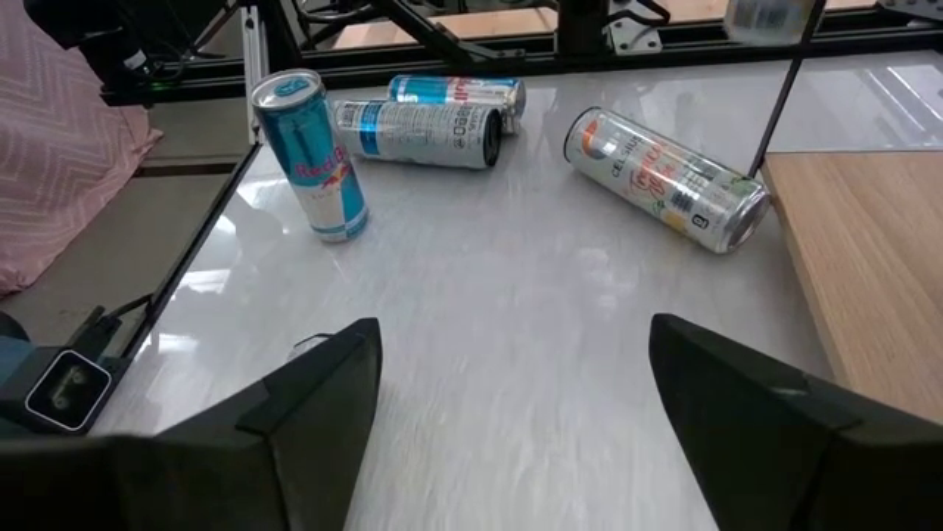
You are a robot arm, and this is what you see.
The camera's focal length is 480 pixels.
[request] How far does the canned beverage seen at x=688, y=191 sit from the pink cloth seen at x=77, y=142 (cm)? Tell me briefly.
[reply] Approximately 231.3 centimetres.
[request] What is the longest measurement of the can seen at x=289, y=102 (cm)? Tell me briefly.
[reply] Best guess, 13.8 centimetres.
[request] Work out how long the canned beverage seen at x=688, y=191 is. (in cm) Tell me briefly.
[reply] Looks like 15.9 centimetres.
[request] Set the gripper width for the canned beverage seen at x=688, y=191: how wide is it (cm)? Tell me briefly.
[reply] Something like 5.4 centimetres.
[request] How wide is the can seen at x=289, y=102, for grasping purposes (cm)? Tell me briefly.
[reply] I'd put it at 4.8 centimetres.
